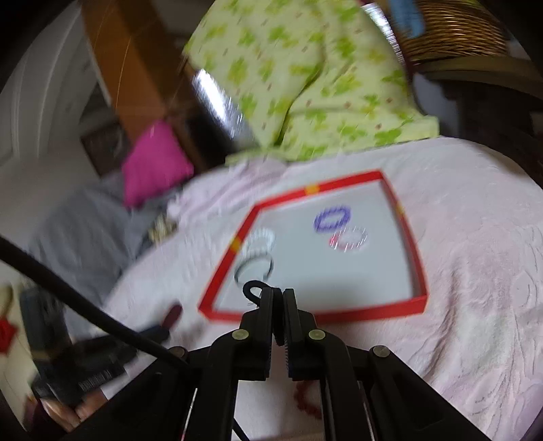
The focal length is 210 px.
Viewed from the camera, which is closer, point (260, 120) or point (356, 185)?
point (356, 185)

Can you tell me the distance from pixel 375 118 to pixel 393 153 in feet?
0.849

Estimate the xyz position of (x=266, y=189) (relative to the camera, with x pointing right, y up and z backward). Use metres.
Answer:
(-0.026, 0.144, -0.591)

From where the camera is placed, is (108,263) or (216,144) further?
(216,144)

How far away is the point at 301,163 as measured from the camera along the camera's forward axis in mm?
623

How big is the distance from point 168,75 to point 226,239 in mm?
1049

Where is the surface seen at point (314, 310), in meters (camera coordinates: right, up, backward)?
(0.041, -0.075, -0.209)

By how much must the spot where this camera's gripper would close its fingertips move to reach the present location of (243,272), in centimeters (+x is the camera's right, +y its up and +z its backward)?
(-4.9, -1.4, -17.8)

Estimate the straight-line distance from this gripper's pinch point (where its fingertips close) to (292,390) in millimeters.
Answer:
103

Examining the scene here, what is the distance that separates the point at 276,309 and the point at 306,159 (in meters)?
0.600

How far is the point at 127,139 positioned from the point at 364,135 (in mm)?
4491

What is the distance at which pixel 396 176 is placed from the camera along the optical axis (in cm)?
34.5

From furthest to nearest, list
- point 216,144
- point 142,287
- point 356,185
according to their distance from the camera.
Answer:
point 216,144, point 142,287, point 356,185

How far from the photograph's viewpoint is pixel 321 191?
15.00 inches

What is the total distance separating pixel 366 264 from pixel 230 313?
0.165m

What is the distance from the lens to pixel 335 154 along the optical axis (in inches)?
22.41

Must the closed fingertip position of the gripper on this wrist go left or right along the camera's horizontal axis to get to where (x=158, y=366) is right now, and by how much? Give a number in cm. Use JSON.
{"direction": "left", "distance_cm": 4.4}

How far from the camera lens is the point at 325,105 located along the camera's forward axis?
65.5 cm

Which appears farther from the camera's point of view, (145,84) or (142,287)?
(145,84)

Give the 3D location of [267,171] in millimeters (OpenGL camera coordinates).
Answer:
(-23, 205, -611)

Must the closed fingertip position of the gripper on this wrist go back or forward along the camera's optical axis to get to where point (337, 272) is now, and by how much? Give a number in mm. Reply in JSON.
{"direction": "forward", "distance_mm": 104}

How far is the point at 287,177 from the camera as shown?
0.583 metres

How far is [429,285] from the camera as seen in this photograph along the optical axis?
16.9cm

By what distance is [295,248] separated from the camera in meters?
0.300

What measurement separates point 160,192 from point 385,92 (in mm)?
1008

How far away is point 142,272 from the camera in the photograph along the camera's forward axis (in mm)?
515

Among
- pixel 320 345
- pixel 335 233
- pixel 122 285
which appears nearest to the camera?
pixel 320 345
